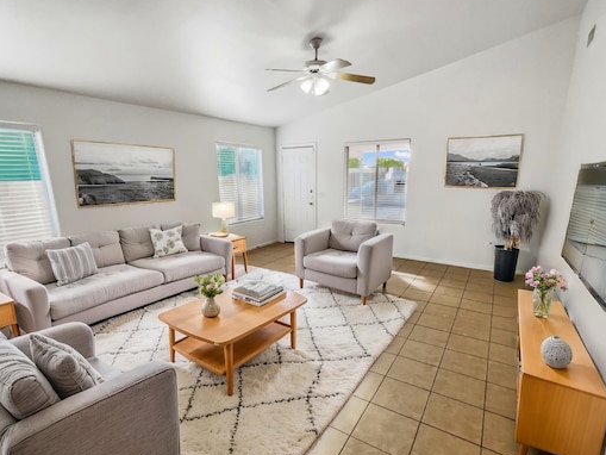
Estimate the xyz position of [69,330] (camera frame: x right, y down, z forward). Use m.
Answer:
(-1.34, 0.60, 1.79)

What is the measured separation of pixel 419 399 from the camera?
6.84 ft

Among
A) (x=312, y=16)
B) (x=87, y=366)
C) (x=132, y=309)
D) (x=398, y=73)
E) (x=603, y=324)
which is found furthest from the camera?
(x=398, y=73)

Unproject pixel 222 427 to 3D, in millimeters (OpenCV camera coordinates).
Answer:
(-485, 1200, 1830)

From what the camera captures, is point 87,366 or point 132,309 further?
point 132,309

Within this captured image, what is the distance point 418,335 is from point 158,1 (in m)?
3.34

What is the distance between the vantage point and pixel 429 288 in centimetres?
406

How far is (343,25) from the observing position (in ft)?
9.85

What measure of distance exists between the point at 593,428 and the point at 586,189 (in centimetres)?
161

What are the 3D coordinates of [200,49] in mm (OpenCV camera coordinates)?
(-941, -1623, 3053)

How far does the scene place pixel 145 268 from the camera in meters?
3.61

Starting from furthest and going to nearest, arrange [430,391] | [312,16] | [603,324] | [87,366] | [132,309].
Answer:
[132,309] → [312,16] → [430,391] → [603,324] → [87,366]

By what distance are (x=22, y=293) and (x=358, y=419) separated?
2794 millimetres

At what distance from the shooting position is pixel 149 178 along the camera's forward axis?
14.3 feet

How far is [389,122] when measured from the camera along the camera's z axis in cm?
525

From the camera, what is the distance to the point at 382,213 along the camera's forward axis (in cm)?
559

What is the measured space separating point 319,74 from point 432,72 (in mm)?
2433

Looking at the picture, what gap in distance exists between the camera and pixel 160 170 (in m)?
4.50

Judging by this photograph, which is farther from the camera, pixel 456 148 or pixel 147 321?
pixel 456 148

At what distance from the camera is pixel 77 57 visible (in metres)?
2.82

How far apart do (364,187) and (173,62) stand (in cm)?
353

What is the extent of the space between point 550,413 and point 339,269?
2298 millimetres
